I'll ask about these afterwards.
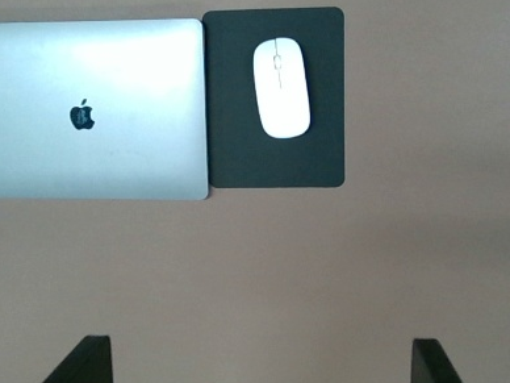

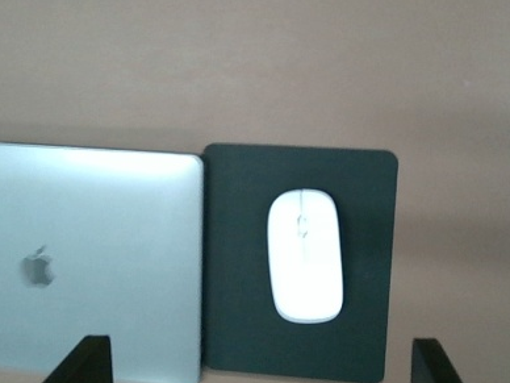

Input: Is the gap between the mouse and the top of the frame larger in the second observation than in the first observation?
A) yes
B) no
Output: A)
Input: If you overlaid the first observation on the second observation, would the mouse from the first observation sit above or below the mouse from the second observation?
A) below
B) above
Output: B)
